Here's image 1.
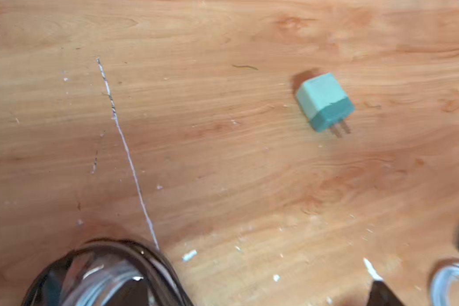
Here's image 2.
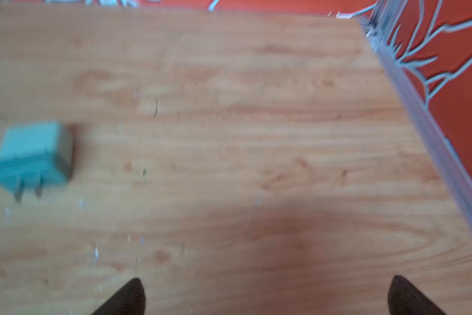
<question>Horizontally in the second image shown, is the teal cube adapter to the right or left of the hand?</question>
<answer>left</answer>
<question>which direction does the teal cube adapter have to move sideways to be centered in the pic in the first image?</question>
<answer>left</answer>
